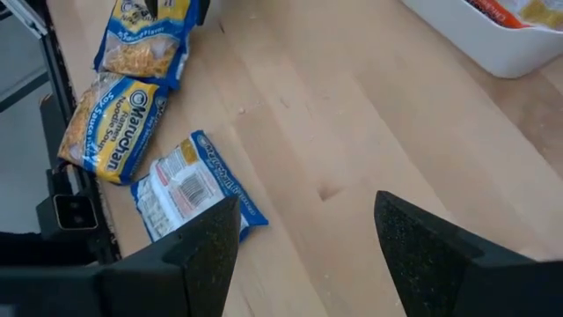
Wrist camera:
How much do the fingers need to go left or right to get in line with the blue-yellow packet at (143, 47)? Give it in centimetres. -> 18.2 centimetres left
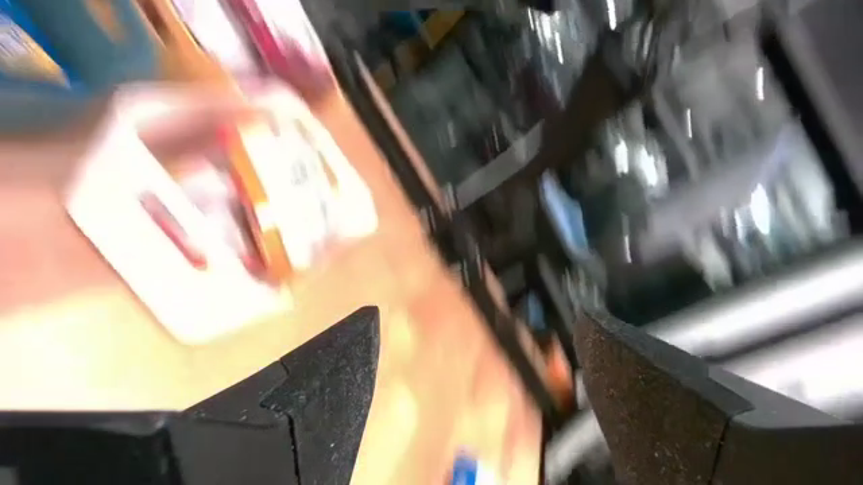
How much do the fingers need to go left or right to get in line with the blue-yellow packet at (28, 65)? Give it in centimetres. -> 23.8 centimetres left
